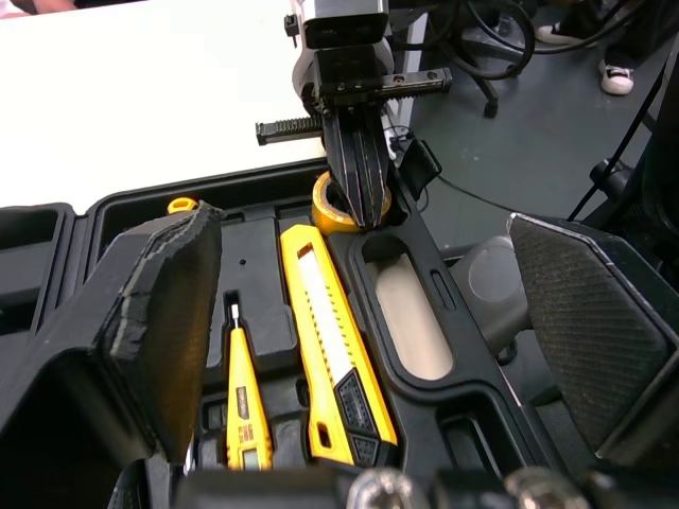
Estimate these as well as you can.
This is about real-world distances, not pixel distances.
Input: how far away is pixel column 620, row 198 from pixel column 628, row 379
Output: Roughly 47.0 cm.
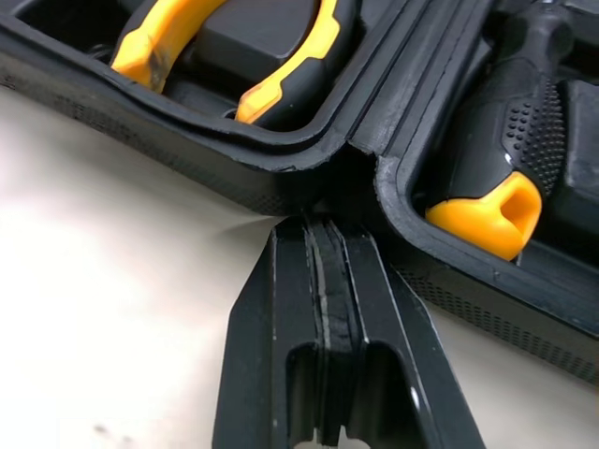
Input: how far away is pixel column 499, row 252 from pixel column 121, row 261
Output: Roughly 9.0 cm.
